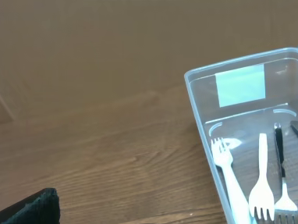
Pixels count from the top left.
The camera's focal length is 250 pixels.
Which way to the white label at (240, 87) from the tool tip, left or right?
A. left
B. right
B. right
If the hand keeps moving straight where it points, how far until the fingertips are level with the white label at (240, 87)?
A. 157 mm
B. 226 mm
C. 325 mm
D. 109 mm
C. 325 mm
